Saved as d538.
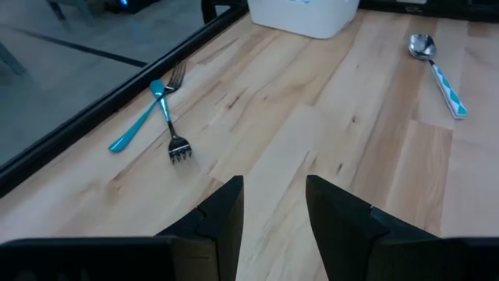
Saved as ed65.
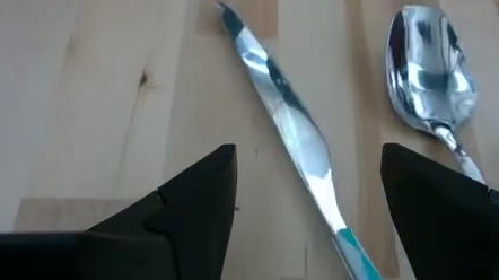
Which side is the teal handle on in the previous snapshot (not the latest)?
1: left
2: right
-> 1: left
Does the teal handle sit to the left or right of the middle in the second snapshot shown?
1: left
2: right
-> 2: right
